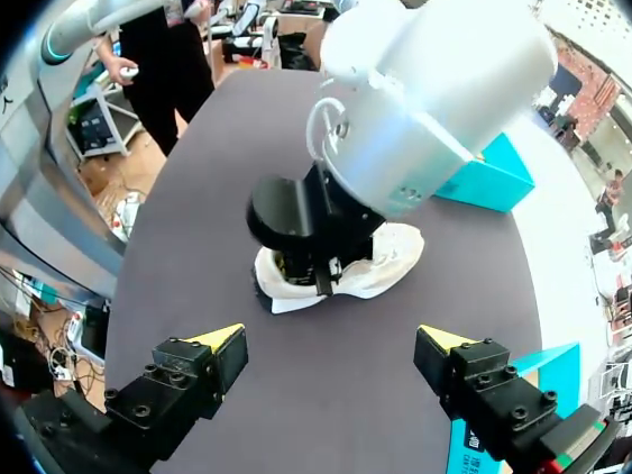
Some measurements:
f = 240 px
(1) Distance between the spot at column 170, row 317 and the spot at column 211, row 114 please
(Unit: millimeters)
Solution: approx. 562 millimeters
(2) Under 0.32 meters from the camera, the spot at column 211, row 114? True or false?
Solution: false
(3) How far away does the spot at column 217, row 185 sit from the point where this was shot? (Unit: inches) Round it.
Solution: approx. 18 inches
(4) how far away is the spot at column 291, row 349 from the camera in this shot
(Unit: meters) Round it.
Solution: approx. 0.33 meters
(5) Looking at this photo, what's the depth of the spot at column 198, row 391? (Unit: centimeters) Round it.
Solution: approx. 6 centimeters
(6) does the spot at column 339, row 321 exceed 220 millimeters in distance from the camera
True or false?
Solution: true
